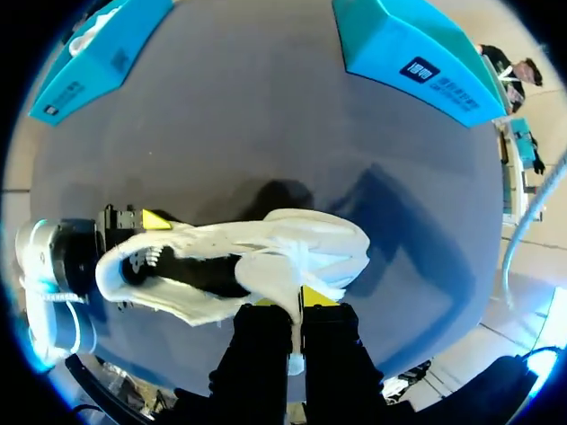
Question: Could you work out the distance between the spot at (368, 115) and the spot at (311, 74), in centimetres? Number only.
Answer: 10.9

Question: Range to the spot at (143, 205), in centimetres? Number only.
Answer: 21.2

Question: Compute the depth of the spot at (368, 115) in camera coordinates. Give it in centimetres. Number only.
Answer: 24.0

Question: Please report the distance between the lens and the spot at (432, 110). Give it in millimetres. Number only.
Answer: 255

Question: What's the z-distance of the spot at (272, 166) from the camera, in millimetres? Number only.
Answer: 229

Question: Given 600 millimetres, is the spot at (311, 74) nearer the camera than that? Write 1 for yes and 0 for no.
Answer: 1

